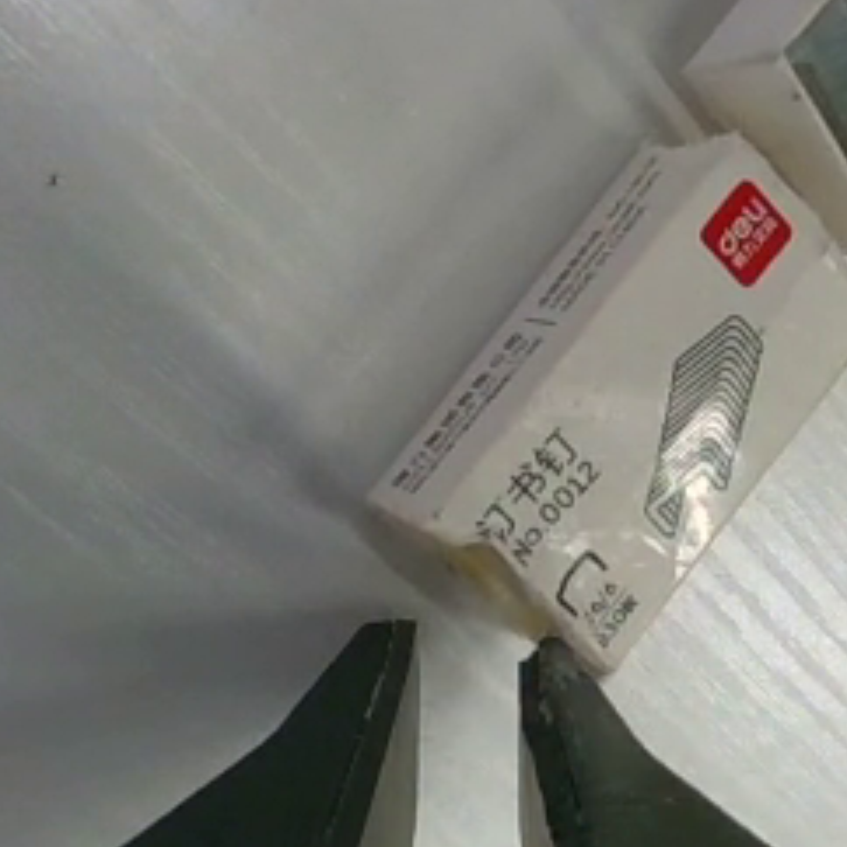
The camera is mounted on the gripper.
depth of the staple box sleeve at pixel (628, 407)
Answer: Approx. 139mm.
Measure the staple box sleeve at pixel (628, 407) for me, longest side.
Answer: Approx. 52mm.
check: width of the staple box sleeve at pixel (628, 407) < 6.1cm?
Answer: Yes.
